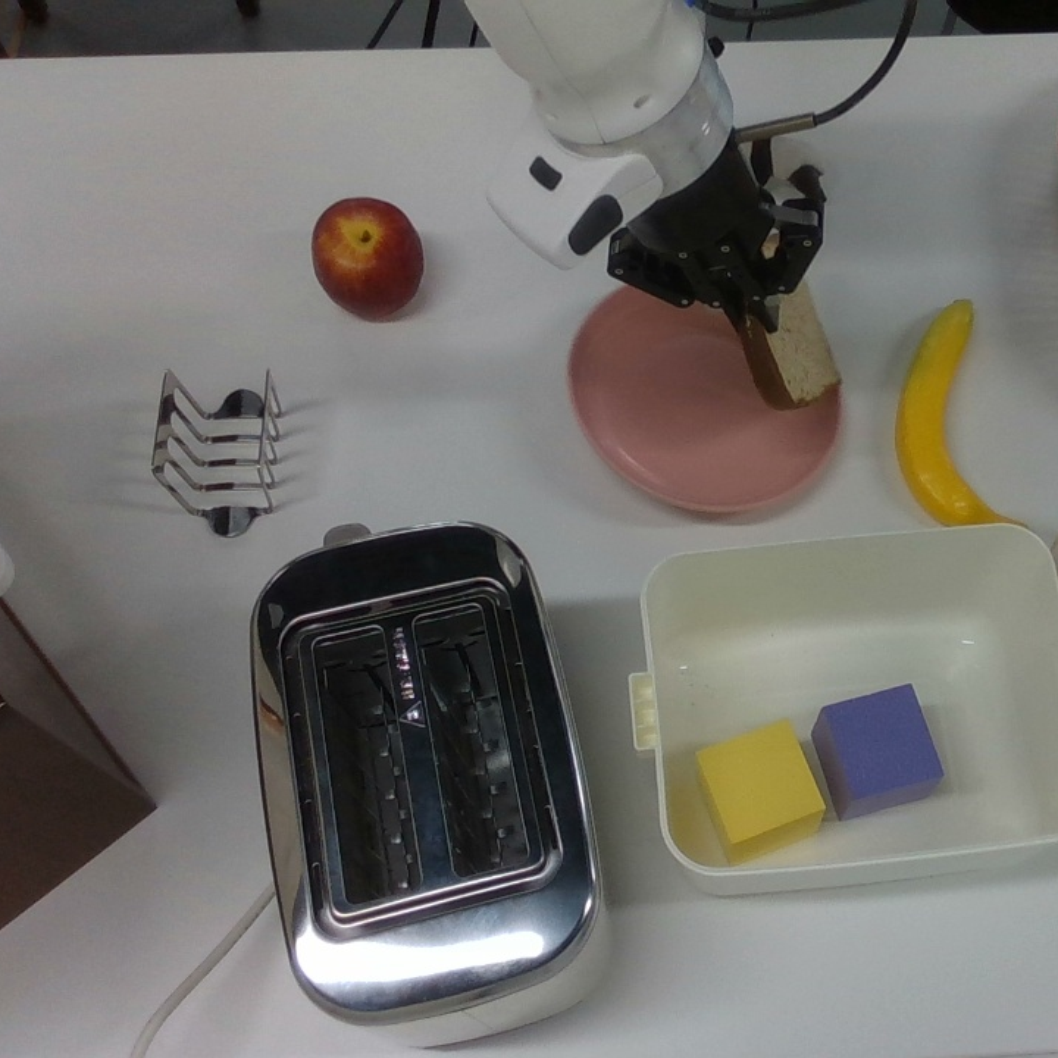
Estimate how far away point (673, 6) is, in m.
0.586
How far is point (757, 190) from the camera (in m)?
0.710
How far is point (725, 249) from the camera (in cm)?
73.0
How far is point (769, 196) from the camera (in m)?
0.724
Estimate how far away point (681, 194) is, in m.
0.663
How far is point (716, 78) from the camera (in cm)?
63.3
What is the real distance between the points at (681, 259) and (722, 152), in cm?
8.7
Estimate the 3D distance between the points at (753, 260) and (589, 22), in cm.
23.2
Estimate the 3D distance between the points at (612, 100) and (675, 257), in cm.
15.4
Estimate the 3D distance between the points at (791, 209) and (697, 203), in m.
0.078
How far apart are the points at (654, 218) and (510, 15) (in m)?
0.153
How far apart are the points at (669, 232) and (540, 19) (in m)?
0.161
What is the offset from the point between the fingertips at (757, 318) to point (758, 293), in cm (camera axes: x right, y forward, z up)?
-0.1, -4.8, 0.7
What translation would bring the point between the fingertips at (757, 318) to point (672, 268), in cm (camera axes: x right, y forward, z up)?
-5.3, -3.3, 2.5
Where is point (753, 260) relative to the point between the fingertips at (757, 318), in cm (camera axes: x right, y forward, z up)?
-0.5, -6.7, 2.3
